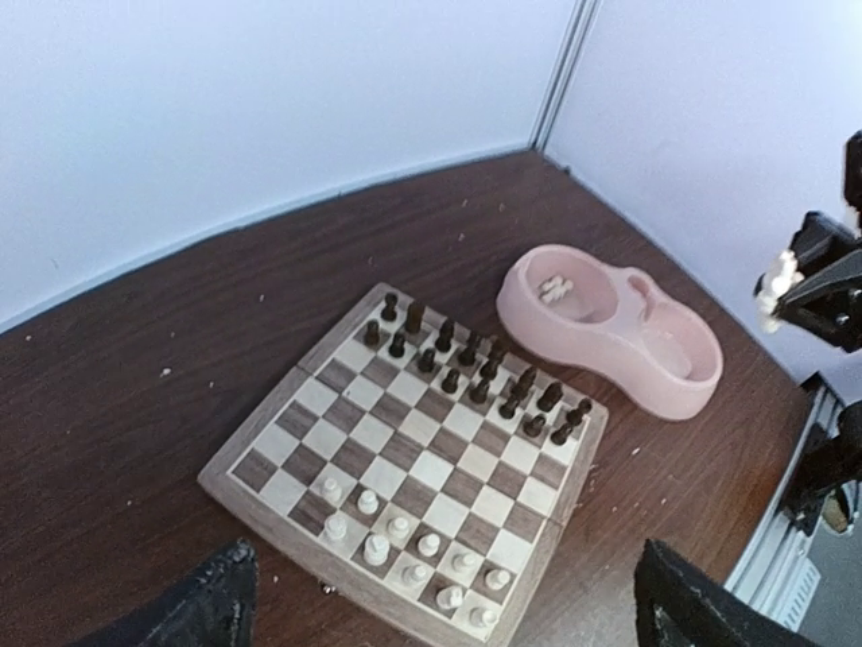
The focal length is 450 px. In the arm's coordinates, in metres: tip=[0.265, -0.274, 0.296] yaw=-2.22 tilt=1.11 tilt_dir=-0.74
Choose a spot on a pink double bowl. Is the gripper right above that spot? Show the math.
Pink double bowl: pixel (609, 322)
Where the gripper would land: (384, 621)
Gap right in the picture ≈ 0.229 m
Gap up in the picture ≈ 0.308 m
Picture right, in the arm's axes = (cos(yaw), sin(yaw)) = (cos(-2.22), sin(-2.22)) = (-0.605, -0.797)
Picture up, in the arm's axes = (-sin(yaw), cos(yaw)) = (0.797, -0.605)
Move = gap right · picture right + gap up · picture up = 0.229 · (-0.605, -0.797) + 0.308 · (0.797, -0.605) = (0.107, -0.369) m
Goal = tip + move = (0.265, -0.274) + (0.107, -0.369) = (0.372, -0.643) m
Length of the move = √(0.107² + (-0.369)²) = 0.384 m
Lined up (within 0.02 m)? 0.384 ≥ 0.02, so no
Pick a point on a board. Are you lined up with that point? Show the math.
Board: pixel (354, 417)
Where the gripper would land: (384, 621)
Gap right in the picture ≈ -0.039 m
Gap up in the picture ≈ 0.175 m
Picture right, in the arm's axes = (cos(yaw), sin(yaw)) = (cos(-2.22), sin(-2.22)) = (-0.605, -0.797)
Picture up, in the arm's axes = (-sin(yaw), cos(yaw)) = (0.797, -0.605)
Move = gap right · picture right + gap up · picture up = -0.039 · (-0.605, -0.797) + 0.175 · (0.797, -0.605) = (0.163, -0.075) m
Goal = tip + move = (0.265, -0.274) + (0.163, -0.075) = (0.428, -0.349) m
Length of the move = √(0.163² + (-0.075)²) = 0.179 m
Lined up (within 0.02 m)? 0.179 ≥ 0.02, so no
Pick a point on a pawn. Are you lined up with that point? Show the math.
Pawn: pixel (450, 383)
Where the gripper would land: (384, 621)
Gap right in the picture ≈ 0.046 m
Gap up in the picture ≈ 0.214 m
Picture right, in the arm's axes = (cos(yaw), sin(yaw)) = (cos(-2.22), sin(-2.22)) = (-0.605, -0.797)
Picture up, in the arm's axes = (-sin(yaw), cos(yaw)) = (0.797, -0.605)
Move = gap right · picture right + gap up · picture up = 0.046 · (-0.605, -0.797) + 0.214 · (0.797, -0.605) = (0.143, -0.166) m
Goal = tip + move = (0.265, -0.274) + (0.143, -0.166) = (0.408, -0.440) m
Length of the move = √(0.143² + (-0.166)²) = 0.219 m
Lined up (within 0.02 m)? 0.219 ≥ 0.02, so no
